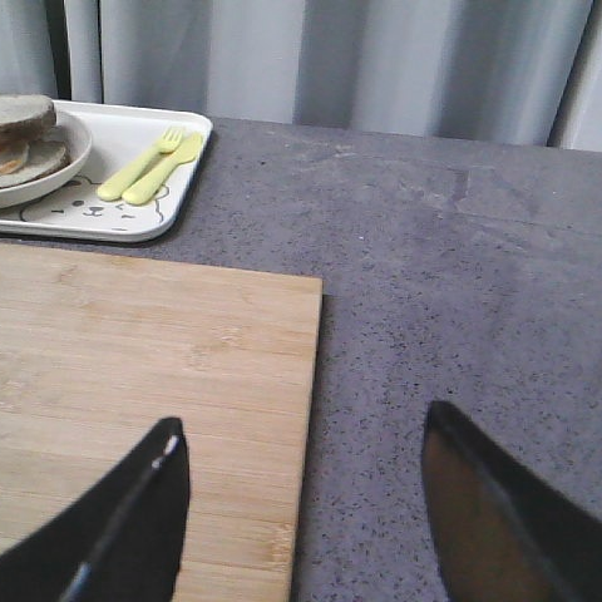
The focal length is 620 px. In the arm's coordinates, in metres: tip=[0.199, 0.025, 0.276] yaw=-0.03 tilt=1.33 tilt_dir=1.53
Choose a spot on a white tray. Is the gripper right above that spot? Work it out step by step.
White tray: at (69, 212)
Going straight down, the gripper lands: below the image
Error right in the image ≈ -0.187 m
Error up in the image ≈ 0.379 m
Image right, in the arm's axes = (cos(yaw), sin(yaw)) = (cos(-0.03), sin(-0.03)) = (1.000, -0.030)
Image up, in the arm's axes = (-sin(yaw), cos(yaw)) = (0.030, 1.000)
Move = error right × image right + error up × image up = -0.187 × (1.000, -0.030) + 0.379 × (0.030, 1.000) = (-0.176, 0.385) m
Target = tip + move = (0.199, 0.025) + (-0.176, 0.385) = (0.023, 0.410) m
Length of the move = √((-0.176)² + 0.385²) = 0.423 m
Lined up (within 0.02 m)? 0.423 ≥ 0.02, so no
